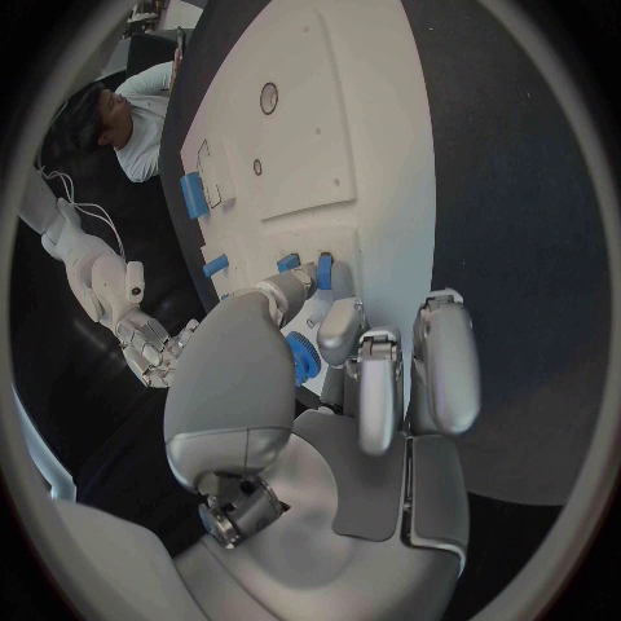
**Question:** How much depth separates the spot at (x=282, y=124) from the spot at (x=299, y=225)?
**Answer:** The spot at (x=299, y=225) is 47mm farther back.

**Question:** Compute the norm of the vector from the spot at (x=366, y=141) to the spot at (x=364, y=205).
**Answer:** Somewhere around 35mm.

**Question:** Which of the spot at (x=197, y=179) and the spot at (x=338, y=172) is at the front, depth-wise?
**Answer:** The spot at (x=338, y=172).

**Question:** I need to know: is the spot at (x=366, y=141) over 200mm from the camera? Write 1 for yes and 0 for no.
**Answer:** 0

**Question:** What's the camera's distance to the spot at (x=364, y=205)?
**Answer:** The depth is 110mm.

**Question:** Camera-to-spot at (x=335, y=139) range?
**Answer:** Its depth is about 93mm.

